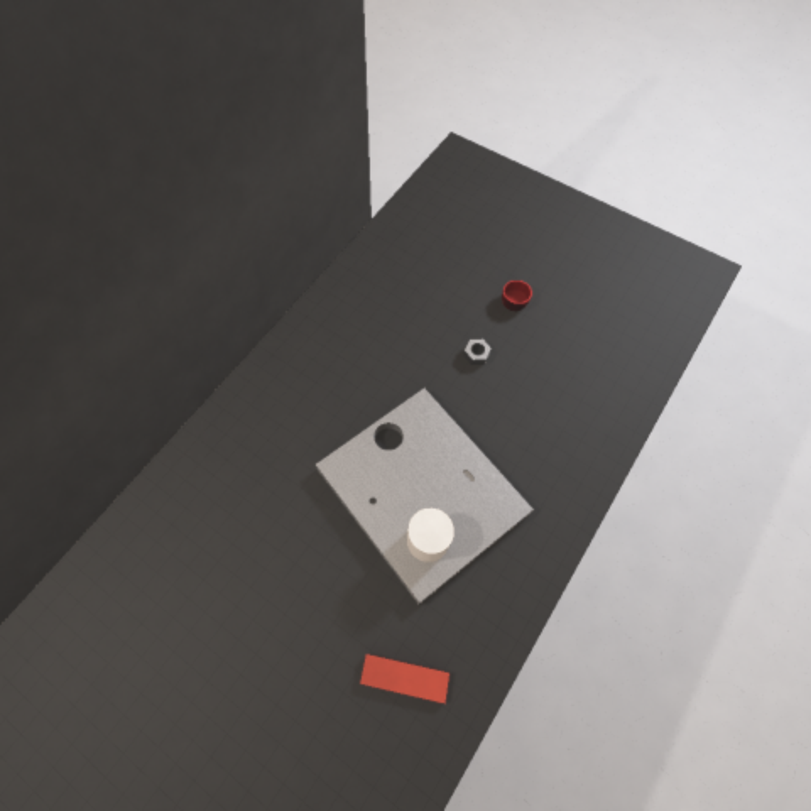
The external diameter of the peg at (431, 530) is 0.051 m.
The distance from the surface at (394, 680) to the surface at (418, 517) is 0.180 m.
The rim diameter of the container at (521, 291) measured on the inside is 0.038 m.
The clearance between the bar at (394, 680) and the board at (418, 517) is 0.065 m.
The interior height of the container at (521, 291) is 0.018 m.
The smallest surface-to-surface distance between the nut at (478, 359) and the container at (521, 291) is 0.073 m.
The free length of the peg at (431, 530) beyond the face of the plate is 0.054 m.
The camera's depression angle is 65°.
